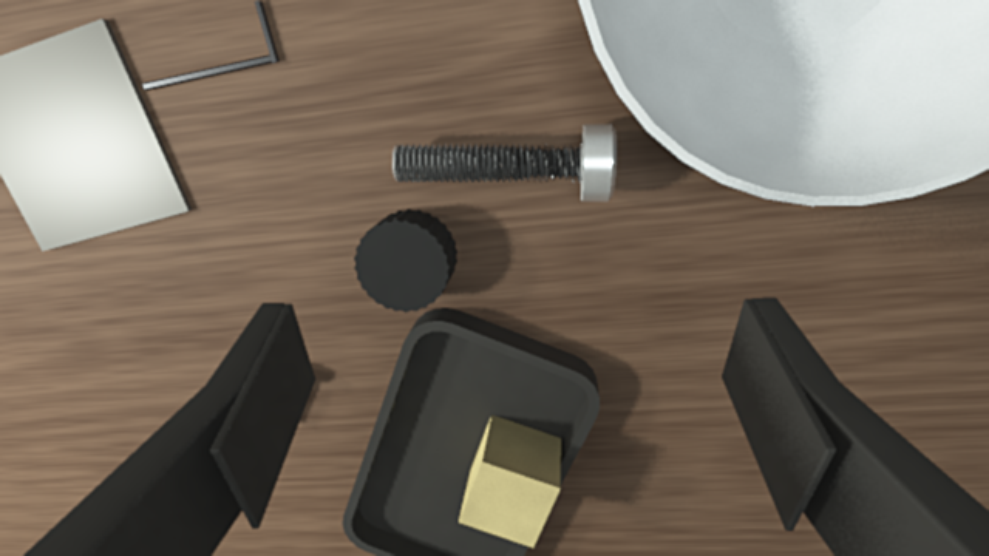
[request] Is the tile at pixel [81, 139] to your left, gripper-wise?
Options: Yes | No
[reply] Yes
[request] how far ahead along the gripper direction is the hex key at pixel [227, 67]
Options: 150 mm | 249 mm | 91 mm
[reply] 150 mm
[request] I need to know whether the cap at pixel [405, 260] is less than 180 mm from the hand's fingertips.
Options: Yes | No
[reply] Yes
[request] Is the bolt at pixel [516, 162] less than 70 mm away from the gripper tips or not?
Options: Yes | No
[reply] No
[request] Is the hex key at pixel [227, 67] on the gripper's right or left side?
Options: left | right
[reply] left
